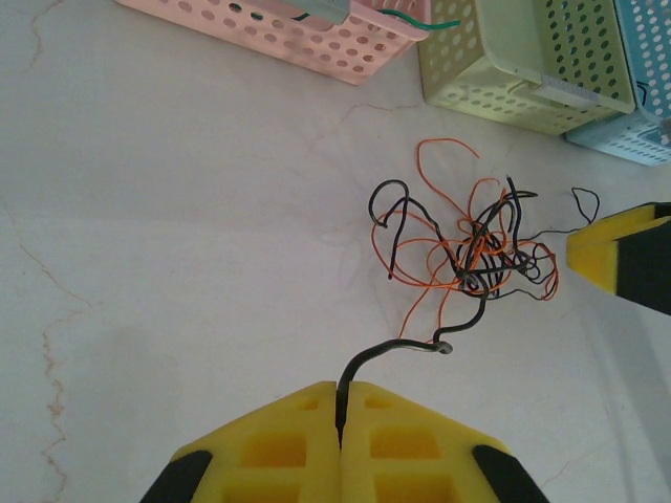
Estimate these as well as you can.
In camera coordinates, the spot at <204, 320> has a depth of 256 mm.
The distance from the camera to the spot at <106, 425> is 221 mm.
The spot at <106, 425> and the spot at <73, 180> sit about 140 mm from each other.
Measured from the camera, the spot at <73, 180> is 239 mm away.
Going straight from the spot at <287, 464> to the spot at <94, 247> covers 212 mm.
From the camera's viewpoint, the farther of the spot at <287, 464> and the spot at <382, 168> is the spot at <382, 168>.
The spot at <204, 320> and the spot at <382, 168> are 187 mm apart.
